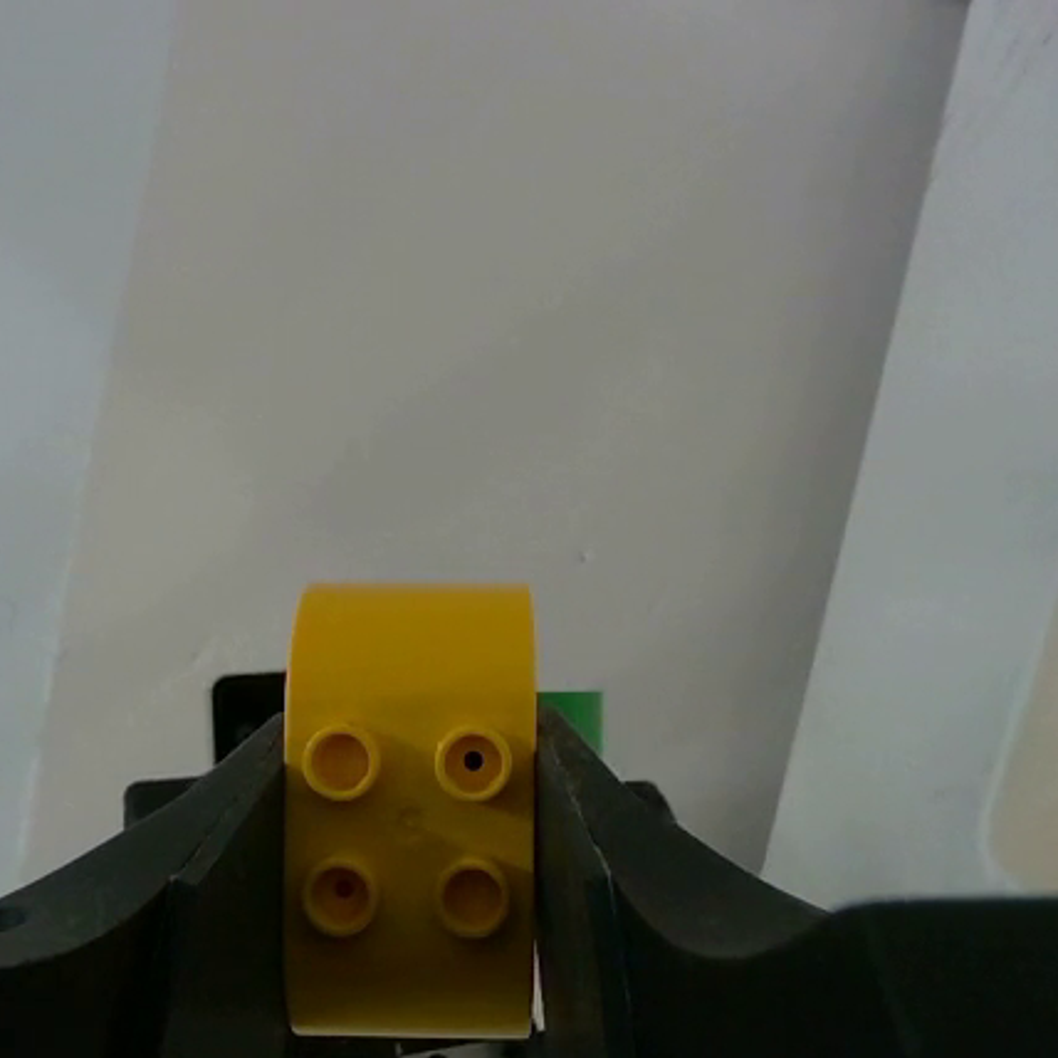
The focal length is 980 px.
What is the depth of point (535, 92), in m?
0.708
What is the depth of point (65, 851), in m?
0.767
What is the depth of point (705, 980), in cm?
4.3
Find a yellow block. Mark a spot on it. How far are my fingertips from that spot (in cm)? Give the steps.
Where the fingertips would meet: at (420, 726), depth ≈ 14.9 cm
Yellow block: at (414, 678), depth ≈ 11.9 cm
Forward = object depth − fingertip depth = 11.9 − 14.9 = -3.0 cm
Right of the fingertips ≈ 0.0 cm
Down from the fingertips ≈ -1.0 cm
Straight-line distance = √(forward² + right² + down²) = √((-3.0)² + 0.0² + (-1.0)²) = 3.2 cm
